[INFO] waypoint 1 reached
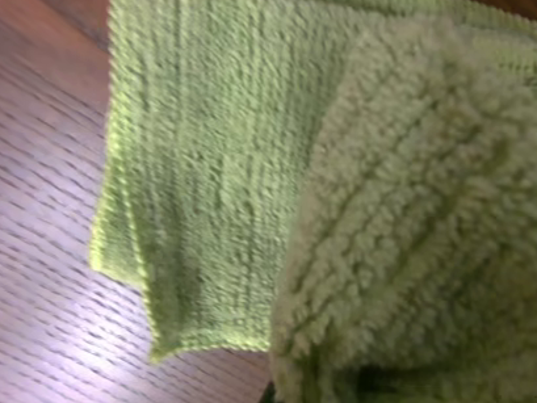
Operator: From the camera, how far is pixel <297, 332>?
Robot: 75 millimeters
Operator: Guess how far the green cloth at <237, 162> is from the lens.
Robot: 122 millimeters
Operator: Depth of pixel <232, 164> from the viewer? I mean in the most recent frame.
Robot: 123 millimeters
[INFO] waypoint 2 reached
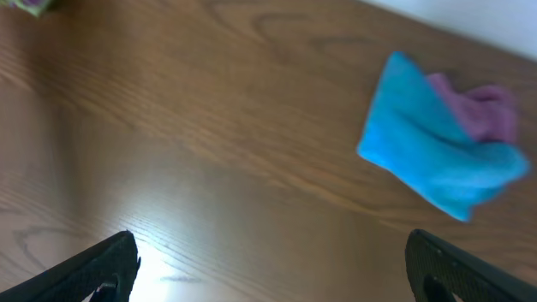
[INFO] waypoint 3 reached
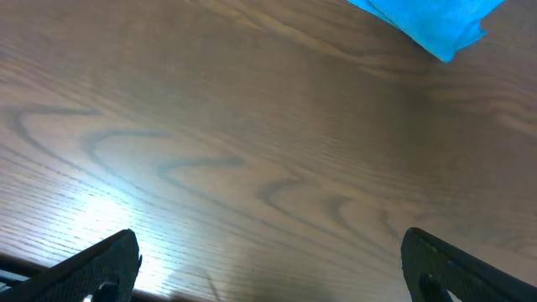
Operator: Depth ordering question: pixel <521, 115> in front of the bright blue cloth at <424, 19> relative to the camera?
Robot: no
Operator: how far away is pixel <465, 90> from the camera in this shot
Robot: 407 millimeters
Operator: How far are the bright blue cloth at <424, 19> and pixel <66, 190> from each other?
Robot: 514 millimeters
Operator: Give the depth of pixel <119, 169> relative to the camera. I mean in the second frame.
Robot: 445 millimeters
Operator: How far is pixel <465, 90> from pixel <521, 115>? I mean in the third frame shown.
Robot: 98 millimeters
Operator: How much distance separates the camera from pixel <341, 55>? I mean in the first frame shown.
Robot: 110 millimeters
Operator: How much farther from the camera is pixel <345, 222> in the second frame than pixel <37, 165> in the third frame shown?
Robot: 103 millimeters
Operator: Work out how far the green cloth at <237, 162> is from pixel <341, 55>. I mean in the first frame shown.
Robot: 41 millimeters
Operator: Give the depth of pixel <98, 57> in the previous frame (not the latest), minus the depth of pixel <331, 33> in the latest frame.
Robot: 73 millimeters
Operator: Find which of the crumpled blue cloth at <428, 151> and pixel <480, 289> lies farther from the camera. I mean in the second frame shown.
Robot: the crumpled blue cloth at <428, 151>
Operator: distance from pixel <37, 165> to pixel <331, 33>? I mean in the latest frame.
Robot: 426 millimeters
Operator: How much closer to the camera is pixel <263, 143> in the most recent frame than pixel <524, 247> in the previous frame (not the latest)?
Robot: 70 millimeters
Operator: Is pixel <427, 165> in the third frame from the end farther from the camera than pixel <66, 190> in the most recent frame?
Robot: no
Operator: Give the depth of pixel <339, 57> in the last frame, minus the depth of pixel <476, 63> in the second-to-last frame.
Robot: -80 millimeters
